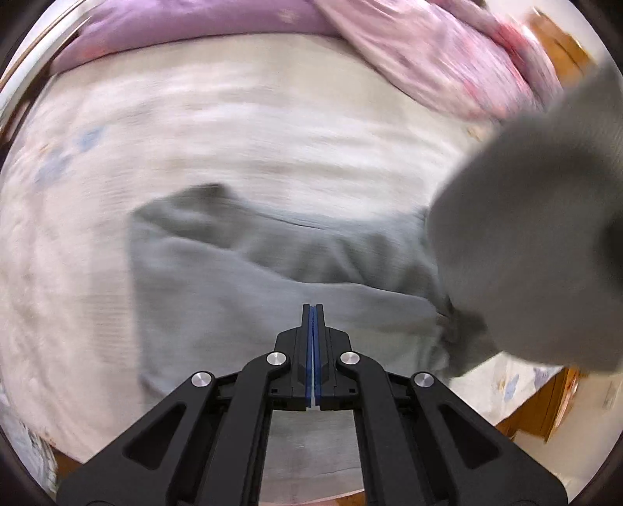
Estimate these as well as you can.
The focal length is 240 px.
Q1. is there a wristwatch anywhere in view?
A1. No, there's no wristwatch in view.

Q2. I want to know how far the spot at pixel column 179, row 120 is from the camera.
A2. 0.274 meters

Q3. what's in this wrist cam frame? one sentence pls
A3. A black two-fingered gripper is over a pale, faintly patterned cloth surface with a grey garment or piece of fabric on it, and pink and purple fabric lies at the top.

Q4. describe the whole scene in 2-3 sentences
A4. The view looks down on a pale cloth-covered surface, possibly a bed, with a grey piece of clothing or fabric spread on it and part of it raised close to the camera on the right. Purple and pink patterned fabric is bunched along the top edge, and bits of orange-brown wood show at the right. A black gripper with its fingers together comes in from the bottom.

Q5. If I'm looking through this camera, how far away is the grey sweatshirt at pixel column 241, row 280?
A5. 0.243 meters

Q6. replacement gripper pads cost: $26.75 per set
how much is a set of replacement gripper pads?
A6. $26.75 per set

